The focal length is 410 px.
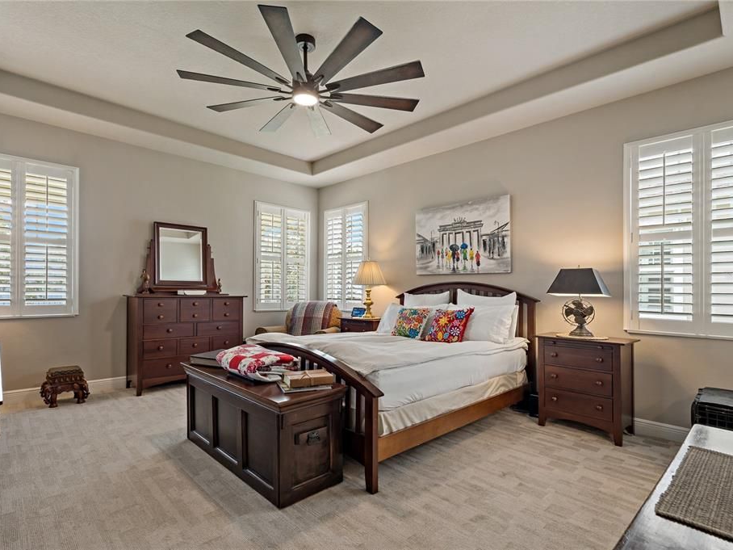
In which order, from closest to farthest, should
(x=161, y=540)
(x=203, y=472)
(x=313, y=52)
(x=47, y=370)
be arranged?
(x=161, y=540) → (x=203, y=472) → (x=313, y=52) → (x=47, y=370)

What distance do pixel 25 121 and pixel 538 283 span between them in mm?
5587

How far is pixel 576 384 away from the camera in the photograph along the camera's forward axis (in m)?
3.41

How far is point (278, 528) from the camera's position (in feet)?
6.67

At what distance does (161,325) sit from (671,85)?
5.46m

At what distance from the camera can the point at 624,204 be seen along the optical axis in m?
3.68

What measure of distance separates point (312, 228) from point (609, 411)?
4.91m

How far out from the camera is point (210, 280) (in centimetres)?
545

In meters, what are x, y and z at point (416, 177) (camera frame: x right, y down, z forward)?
(0.67, -1.30, 5.45)

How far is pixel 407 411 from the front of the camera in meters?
2.66

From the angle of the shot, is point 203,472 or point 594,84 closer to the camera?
point 203,472

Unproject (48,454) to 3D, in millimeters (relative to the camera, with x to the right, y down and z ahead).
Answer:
(-2267, 1276, 2861)

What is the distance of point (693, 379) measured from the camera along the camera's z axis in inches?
130

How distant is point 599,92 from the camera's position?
3.59 metres

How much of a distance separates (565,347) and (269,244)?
14.2ft

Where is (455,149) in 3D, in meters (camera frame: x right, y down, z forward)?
(1.09, -1.54, 5.02)

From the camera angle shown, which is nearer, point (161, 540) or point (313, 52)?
point (161, 540)

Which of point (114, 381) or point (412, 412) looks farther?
point (114, 381)

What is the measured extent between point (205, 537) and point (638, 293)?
369 centimetres

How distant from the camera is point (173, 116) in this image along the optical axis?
453cm

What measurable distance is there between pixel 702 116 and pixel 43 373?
6575 mm

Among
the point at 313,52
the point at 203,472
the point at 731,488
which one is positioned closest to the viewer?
the point at 731,488

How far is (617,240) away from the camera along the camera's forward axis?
12.2ft
